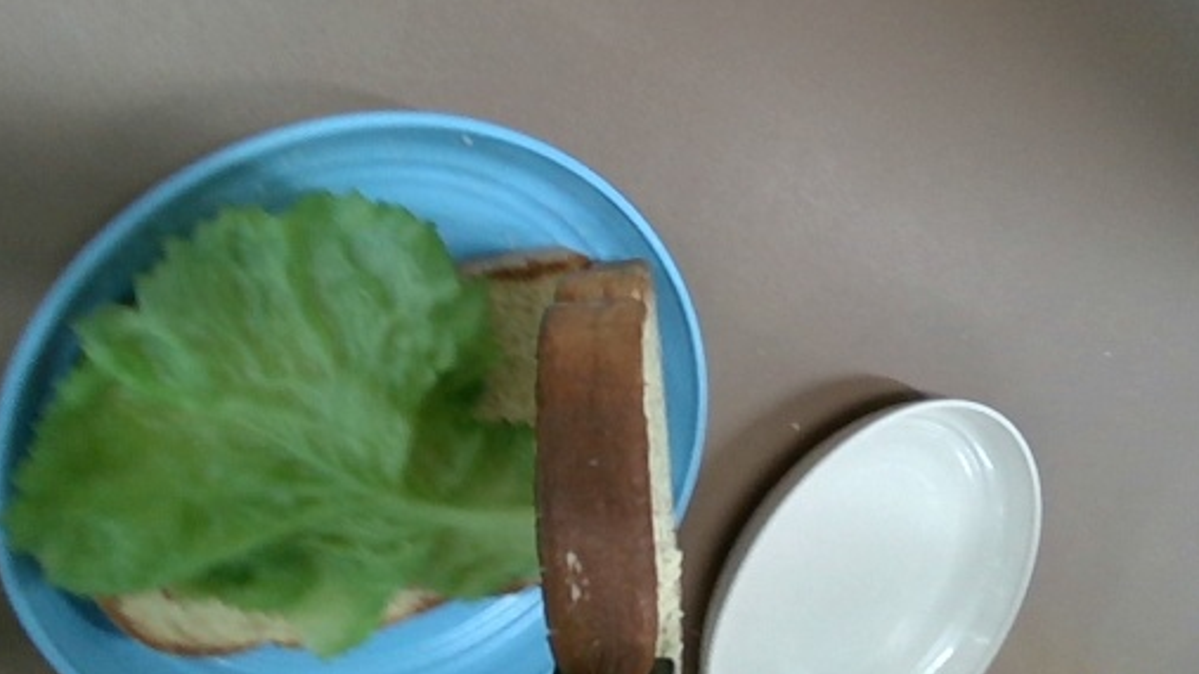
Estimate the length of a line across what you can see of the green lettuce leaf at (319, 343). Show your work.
Actual size ≈ 11.5 cm
Endpoints: (252, 614), (357, 194)
Apparent size = √((357 − 252)² + (614 − 194)²) = 433 px
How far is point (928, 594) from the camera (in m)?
0.460
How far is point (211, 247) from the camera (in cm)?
21.2
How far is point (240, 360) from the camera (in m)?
0.215
